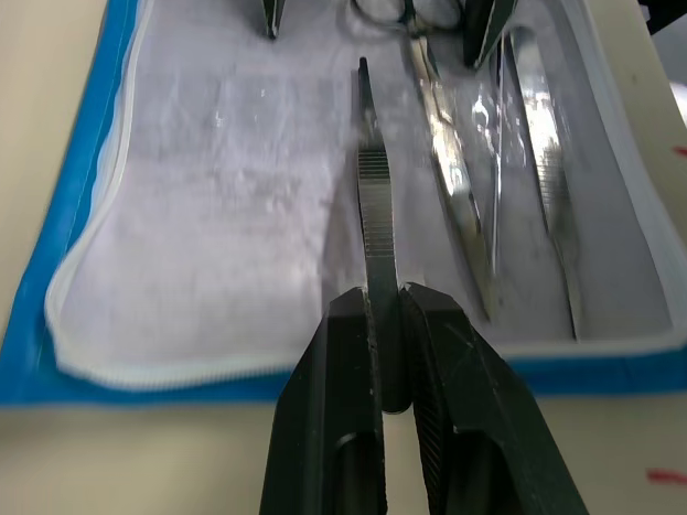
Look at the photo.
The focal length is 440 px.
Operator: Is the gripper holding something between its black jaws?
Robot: Yes, a slim tool.
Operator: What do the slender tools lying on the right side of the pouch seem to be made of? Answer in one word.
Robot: Metal
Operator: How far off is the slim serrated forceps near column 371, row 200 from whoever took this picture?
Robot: 12.4 centimeters
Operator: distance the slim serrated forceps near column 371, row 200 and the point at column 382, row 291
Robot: 3.3 centimeters
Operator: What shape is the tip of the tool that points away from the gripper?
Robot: It is narrow and tapers toward the end.
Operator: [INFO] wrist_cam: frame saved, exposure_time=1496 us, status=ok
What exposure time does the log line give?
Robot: The exposure time is 1496 us.
